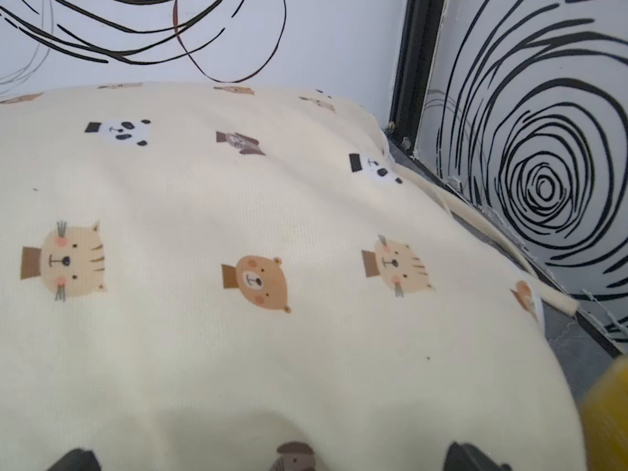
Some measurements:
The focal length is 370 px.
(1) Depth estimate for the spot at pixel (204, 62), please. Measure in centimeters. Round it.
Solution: 41
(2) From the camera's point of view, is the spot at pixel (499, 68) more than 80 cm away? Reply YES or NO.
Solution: NO
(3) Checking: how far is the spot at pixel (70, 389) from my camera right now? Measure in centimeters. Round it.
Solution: 12
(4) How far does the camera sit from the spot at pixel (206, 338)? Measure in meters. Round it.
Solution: 0.13
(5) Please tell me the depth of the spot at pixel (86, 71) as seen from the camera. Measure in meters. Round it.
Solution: 0.38
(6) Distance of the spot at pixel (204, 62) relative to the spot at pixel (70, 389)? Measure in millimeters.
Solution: 372
